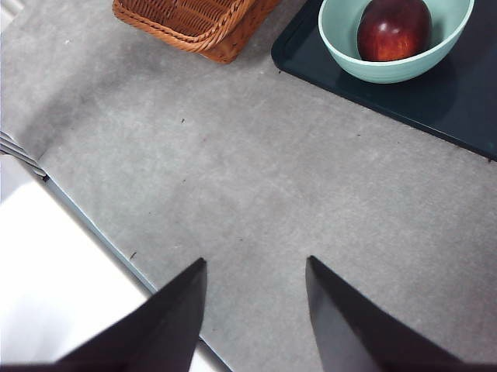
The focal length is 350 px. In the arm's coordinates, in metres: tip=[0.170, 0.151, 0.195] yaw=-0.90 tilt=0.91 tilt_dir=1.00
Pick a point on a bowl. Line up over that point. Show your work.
Bowl: at (388, 69)
Spot straight below the gripper: (340, 321)
Error right in the picture ≈ 0.064 m
Error up in the picture ≈ 0.176 m
Picture right, in the arm's axes = (cos(yaw), sin(yaw)) = (cos(-0.90), sin(-0.90)) = (0.622, -0.783)
Picture up, in the arm's axes = (-sin(yaw), cos(yaw)) = (0.783, 0.622)
Move = error right × picture right + error up × picture up = 0.064 × (0.622, -0.783) + 0.176 × (0.783, 0.622) = (0.178, 0.059) m
New position = tip + move = (0.170, 0.151) + (0.178, 0.059) = (0.348, 0.210) m
Distance to move = √(0.178² + 0.059²) = 0.188 m
Lined up to begin with (within 0.02 m)? 0.188 ≥ 0.02, so no
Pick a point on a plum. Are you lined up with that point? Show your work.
Plum: at (393, 29)
Spot straight below the gripper: (340, 321)
Error right in the picture ≈ 0.074 m
Error up in the picture ≈ 0.212 m
Picture right, in the arm's axes = (cos(yaw), sin(yaw)) = (cos(-0.90), sin(-0.90)) = (0.622, -0.783)
Picture up, in the arm's axes = (-sin(yaw), cos(yaw)) = (0.783, 0.622)
Move = error right × picture right + error up × picture up = 0.074 × (0.622, -0.783) + 0.212 × (0.783, 0.622) = (0.212, 0.074) m
New position = tip + move = (0.170, 0.151) + (0.212, 0.074) = (0.382, 0.225) m
Distance to move = √(0.212² + 0.074²) = 0.225 m
Lined up (within 0.02 m)? 0.225 ≥ 0.02, so no
